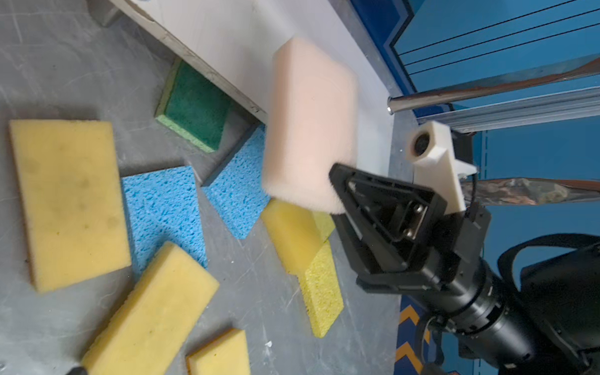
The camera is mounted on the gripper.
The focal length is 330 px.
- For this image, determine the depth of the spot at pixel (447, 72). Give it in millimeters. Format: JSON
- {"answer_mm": 860}
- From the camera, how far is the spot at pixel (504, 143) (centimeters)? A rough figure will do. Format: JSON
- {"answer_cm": 92}
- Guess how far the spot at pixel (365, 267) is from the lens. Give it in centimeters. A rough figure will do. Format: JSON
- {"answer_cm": 27}
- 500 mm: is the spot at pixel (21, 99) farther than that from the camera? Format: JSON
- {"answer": false}
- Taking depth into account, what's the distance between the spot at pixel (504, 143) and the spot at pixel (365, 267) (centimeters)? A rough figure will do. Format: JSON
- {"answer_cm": 81}
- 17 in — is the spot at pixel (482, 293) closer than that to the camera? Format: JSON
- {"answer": true}
